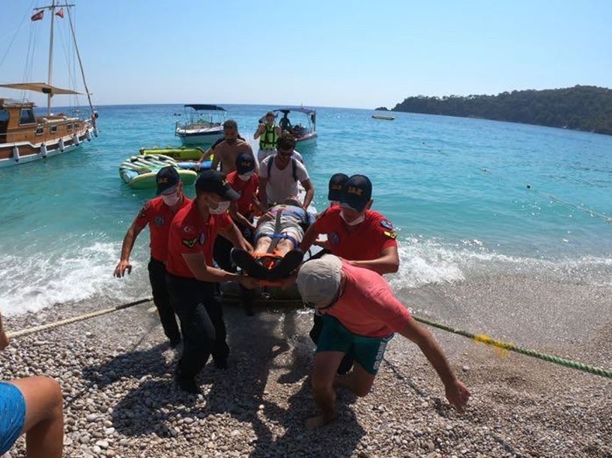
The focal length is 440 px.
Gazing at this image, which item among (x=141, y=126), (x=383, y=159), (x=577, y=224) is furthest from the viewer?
(x=141, y=126)

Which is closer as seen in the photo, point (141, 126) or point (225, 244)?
point (225, 244)

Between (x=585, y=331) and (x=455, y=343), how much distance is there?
2.35 meters

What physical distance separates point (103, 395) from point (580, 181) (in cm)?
3130

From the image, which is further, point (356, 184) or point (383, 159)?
point (383, 159)

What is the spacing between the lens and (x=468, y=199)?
18.6 m

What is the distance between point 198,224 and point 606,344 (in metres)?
6.08

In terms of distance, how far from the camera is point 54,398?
2199 millimetres

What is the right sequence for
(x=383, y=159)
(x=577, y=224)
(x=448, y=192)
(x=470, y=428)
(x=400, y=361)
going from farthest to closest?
(x=383, y=159)
(x=448, y=192)
(x=577, y=224)
(x=400, y=361)
(x=470, y=428)

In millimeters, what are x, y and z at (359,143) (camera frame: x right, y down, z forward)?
(5353, -8988, 45733)

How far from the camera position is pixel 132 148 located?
32982 mm

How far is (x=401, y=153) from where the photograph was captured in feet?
123

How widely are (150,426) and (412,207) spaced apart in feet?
45.0

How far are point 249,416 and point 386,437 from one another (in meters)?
1.27

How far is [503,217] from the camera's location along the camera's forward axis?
15.8 meters

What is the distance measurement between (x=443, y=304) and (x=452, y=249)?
11.9ft

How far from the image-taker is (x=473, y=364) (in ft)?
19.2

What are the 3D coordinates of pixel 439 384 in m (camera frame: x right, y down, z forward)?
(1.45, 1.71, 5.22)

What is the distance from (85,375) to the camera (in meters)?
4.68

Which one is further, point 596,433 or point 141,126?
point 141,126

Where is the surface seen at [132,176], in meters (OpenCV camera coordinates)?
(-6.65, -2.03, 15.95)

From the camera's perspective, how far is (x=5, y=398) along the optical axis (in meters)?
1.94

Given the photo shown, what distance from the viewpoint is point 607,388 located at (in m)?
5.41
